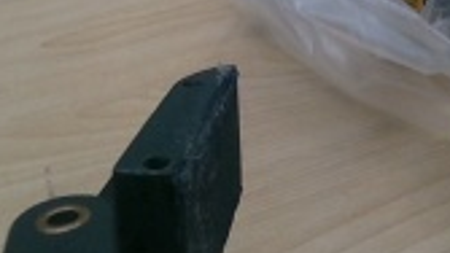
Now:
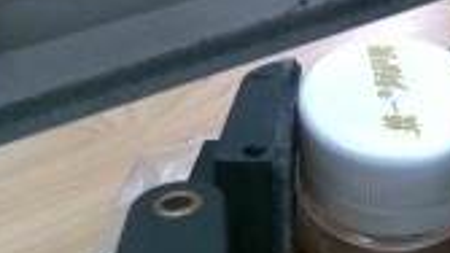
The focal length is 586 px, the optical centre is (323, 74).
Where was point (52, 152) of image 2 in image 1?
out of view
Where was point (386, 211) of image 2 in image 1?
out of view
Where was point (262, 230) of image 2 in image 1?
on the gripper
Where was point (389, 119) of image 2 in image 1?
out of view
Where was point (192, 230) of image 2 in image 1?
on the gripper
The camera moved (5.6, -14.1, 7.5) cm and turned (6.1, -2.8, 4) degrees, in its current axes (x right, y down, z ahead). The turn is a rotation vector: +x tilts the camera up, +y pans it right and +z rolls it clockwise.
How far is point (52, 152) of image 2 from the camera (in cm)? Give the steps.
In image 1: out of view, so can't triangulate
Estimated depth ≈ 37.2 cm
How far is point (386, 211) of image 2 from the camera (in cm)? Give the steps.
In image 1: out of view, so can't triangulate
Estimated depth ≈ 7.8 cm
